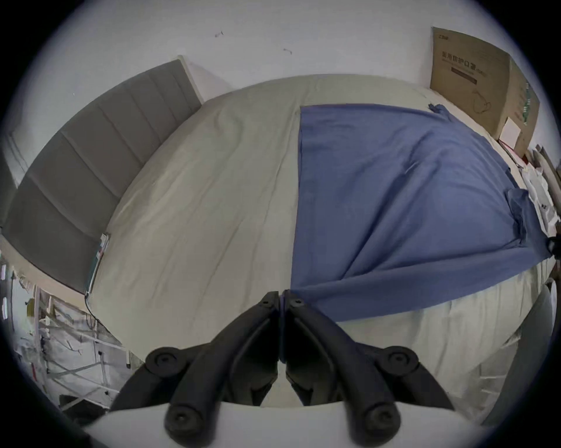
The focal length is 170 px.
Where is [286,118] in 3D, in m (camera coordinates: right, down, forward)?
(0.013, -0.251, 0.340)

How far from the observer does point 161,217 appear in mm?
249

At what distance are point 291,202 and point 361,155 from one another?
140mm

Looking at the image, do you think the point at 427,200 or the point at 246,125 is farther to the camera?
the point at 246,125

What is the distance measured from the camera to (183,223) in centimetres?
22.8

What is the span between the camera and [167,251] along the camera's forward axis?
20.6 cm

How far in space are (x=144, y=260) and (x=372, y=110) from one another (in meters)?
0.561

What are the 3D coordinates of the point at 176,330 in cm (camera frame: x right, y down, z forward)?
(-12.1, 12.4, 14.4)

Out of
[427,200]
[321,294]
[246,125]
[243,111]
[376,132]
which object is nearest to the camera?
[321,294]

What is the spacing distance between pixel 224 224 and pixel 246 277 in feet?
0.260

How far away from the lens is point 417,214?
15.6cm

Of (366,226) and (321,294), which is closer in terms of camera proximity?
(321,294)

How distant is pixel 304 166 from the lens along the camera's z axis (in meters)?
0.234

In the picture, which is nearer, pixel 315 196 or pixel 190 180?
pixel 315 196

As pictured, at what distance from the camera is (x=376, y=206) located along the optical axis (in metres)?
0.171

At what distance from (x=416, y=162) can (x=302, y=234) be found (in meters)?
0.225

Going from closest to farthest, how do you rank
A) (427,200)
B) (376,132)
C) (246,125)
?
(427,200), (376,132), (246,125)

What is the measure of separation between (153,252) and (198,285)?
0.382 feet

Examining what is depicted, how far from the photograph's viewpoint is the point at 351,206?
17.9 cm

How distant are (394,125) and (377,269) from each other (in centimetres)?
31.8

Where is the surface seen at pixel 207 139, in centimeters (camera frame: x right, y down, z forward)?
(-19.4, -22.4, 37.3)

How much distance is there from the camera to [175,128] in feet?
1.940

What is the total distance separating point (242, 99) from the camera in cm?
54.1
